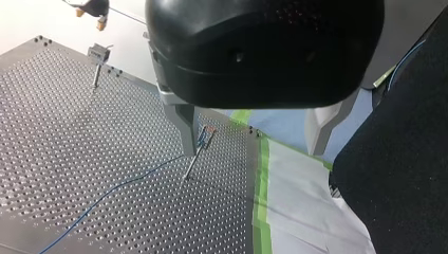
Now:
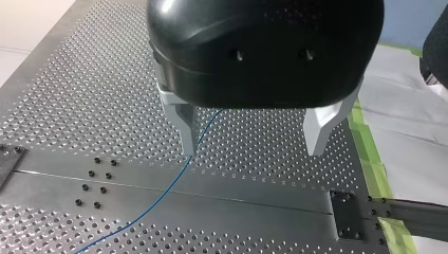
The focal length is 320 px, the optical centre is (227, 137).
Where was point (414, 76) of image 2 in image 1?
[322, 187]
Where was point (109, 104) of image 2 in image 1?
[14, 152]
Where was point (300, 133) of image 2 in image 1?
[204, 221]
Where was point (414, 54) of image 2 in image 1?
[326, 167]
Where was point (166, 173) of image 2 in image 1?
[48, 237]
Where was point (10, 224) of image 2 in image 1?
out of view
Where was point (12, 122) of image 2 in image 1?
out of view
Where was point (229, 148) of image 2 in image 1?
[127, 223]
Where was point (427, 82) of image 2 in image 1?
[333, 194]
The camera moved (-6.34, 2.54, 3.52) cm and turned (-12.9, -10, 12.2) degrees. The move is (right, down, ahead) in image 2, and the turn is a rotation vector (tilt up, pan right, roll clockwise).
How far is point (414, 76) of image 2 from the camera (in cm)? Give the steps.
Same point in image 1: (322, 187)
Lens distortion: small
Without the rotation = (322, 187) rotated by (12.9, 10, -12.2) degrees = (388, 87)
Disparity in x = 388 - 414 = -26 px
Pixels from centre = 388 - 227 = 161 px
Depth = (focal length * move right - pixels from centre * move ahead) / disparity = (320 * (-6.34) - 161 * 3.52) / (-26) = (-2028.8 - 566.72) / (-26) = -2595.52 / (-26) = 99.8 cm
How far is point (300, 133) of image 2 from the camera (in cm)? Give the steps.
Same point in image 1: (204, 221)
Lens distortion: small
Without the rotation = (204, 221) rotated by (12.9, 10, -12.2) degrees = (270, 145)
Disparity in x = 270 - 300 = -30 px
Pixels from centre = 270 - 227 = 43 px
Depth = (focal length * move right - pixels from centre * move ahead) / disparity = (320 * (-6.34) - 43 * 3.52) / (-30) = (-2028.8 - 151.36) / (-30) = -2180.16 / (-30) = 72.7 cm
